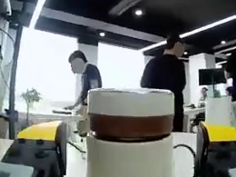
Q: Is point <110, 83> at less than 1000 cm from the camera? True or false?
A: True.
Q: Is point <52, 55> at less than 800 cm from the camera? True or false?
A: True.
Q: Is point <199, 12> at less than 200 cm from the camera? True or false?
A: False.
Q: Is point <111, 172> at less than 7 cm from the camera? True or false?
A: False.
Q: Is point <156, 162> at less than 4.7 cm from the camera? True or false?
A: False.
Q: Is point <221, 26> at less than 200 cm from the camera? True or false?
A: False.
